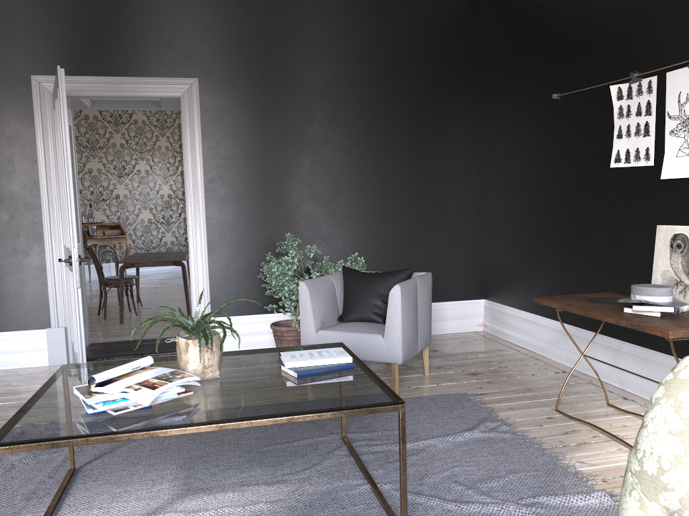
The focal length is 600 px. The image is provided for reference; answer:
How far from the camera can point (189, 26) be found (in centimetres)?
536

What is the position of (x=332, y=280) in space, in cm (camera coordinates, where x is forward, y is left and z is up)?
(457, 9, -8)

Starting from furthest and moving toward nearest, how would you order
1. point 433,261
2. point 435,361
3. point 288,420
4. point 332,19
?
1. point 433,261
2. point 332,19
3. point 435,361
4. point 288,420

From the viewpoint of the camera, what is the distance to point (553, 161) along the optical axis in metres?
4.88

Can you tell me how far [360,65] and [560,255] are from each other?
8.52 feet

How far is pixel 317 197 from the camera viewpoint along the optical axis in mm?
5753

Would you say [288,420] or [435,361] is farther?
[435,361]

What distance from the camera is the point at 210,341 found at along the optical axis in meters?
2.48

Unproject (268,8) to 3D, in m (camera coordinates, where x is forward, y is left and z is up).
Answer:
(5.50, 0.70, 2.41)

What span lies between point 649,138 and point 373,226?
2709mm

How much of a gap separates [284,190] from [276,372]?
3.21m

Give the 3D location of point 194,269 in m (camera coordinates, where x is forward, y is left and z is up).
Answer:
(5.55, 1.40, 0.00)

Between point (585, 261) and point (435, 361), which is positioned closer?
point (585, 261)

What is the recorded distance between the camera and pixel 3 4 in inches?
198

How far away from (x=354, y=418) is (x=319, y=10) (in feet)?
12.7

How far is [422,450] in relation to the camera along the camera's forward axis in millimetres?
3168

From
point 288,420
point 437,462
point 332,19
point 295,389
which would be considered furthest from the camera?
point 332,19

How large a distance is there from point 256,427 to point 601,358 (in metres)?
2.55

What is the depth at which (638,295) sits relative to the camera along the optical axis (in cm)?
305

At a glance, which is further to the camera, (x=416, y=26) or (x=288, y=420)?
(x=416, y=26)

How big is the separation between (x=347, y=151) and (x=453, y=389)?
8.62 ft

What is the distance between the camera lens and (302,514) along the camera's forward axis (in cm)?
254

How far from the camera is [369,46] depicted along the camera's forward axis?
5.73 metres
